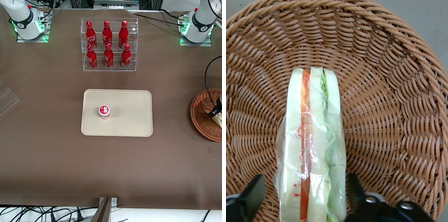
Input: Is the sandwich at (311,153) at a distance of less than 2 cm from the tips of the gripper fingers? Yes or no?
Output: no
